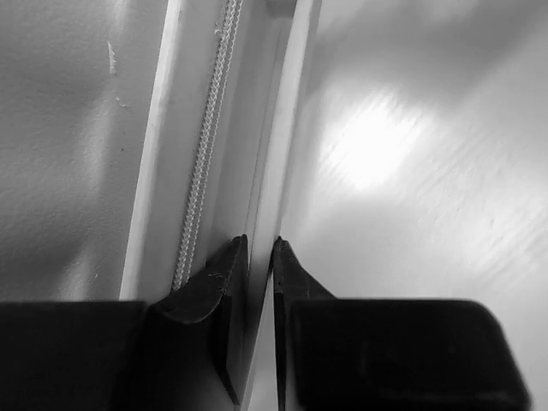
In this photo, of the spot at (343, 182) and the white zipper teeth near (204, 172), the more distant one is the spot at (343, 182).
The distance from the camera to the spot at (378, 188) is 8.0 inches.
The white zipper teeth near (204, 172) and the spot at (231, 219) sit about 1.0 inches from each other.
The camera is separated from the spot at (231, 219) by 5.9 inches.
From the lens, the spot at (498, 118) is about 7.5 inches away.
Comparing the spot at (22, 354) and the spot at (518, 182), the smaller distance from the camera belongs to the spot at (22, 354).
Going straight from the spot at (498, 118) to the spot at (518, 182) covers 1.5 inches.
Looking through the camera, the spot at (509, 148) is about 7.4 inches away.
